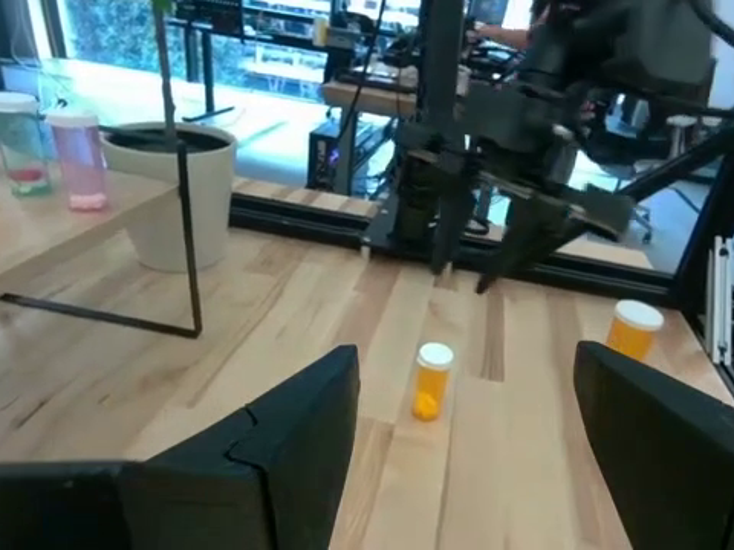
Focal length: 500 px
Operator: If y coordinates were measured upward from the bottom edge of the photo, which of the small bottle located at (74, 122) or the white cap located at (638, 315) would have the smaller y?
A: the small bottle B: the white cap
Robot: B
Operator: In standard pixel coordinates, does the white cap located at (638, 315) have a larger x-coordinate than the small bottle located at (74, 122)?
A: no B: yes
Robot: B
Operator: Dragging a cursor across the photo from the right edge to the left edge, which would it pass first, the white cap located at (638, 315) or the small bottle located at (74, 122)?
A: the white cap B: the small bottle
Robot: A
